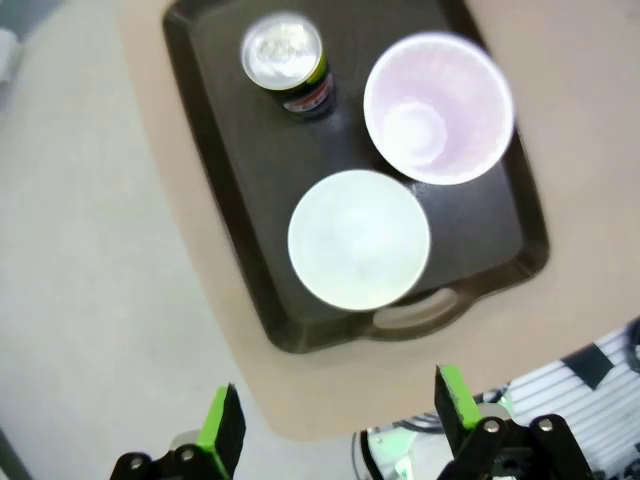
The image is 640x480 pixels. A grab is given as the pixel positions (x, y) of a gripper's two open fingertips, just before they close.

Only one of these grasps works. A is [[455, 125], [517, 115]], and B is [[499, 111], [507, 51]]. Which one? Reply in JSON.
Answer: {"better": "A", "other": "finger_hits_object"}

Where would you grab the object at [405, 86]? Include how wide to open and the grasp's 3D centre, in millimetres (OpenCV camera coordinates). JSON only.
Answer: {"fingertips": [[354, 132], [397, 113]], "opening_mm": 33, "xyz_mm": [40, -85, 241]}

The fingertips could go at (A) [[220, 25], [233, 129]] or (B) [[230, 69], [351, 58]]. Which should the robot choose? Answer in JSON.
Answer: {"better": "B", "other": "misses"}

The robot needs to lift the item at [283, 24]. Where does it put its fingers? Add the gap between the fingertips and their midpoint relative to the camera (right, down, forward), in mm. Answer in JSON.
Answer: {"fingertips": [[245, 92], [336, 42]], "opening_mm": 73, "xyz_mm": [-20, -126, 233]}

